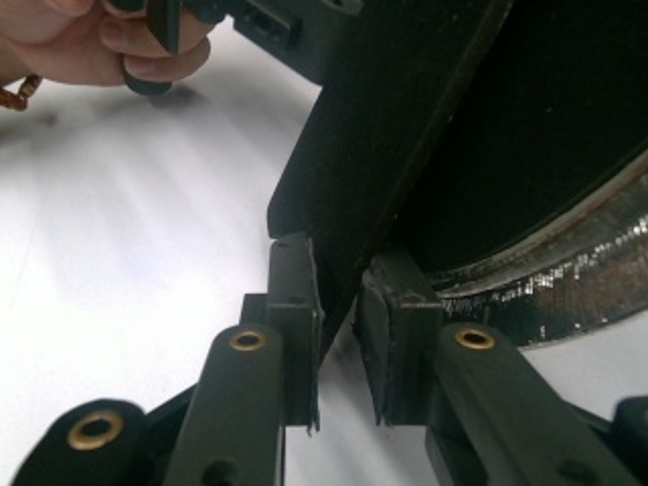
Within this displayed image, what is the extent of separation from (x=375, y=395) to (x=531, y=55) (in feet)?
0.242

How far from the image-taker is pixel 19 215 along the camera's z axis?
0.191m

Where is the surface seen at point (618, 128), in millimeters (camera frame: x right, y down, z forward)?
(53, -21, 82)

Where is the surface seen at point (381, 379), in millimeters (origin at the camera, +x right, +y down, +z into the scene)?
(10, 24, 79)

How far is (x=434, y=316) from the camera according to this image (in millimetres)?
74

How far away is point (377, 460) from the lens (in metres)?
0.110

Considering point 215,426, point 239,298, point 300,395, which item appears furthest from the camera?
point 239,298

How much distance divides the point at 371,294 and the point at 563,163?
0.046 metres

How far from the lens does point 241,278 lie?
5.95 inches

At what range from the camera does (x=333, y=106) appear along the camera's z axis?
10.3 centimetres

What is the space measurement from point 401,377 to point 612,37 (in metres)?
0.070

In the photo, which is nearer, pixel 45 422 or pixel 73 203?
pixel 45 422

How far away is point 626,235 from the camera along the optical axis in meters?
0.083

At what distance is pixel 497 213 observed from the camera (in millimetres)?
101

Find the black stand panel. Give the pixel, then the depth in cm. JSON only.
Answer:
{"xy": [373, 152], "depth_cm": 8.8}

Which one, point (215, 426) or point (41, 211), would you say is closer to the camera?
point (215, 426)

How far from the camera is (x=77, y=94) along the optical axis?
0.252 meters

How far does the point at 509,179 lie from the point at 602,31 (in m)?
0.031
